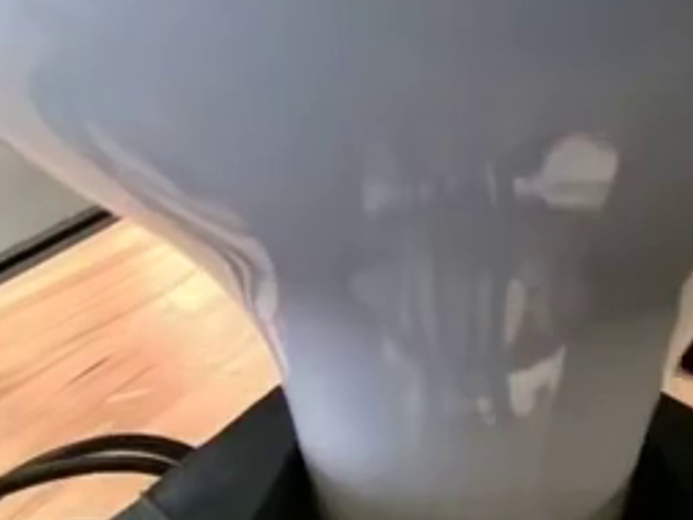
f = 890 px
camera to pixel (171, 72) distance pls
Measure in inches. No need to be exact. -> Pixel (171, 72) sits about 2 in away.
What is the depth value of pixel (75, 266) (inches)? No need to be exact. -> I'd estimate 12 in.
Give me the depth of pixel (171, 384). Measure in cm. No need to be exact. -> About 26 cm from the camera.
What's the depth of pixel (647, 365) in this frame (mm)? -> Roughly 67 mm.
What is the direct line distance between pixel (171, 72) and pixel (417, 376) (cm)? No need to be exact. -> Roughly 3 cm in a straight line.
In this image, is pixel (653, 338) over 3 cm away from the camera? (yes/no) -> yes
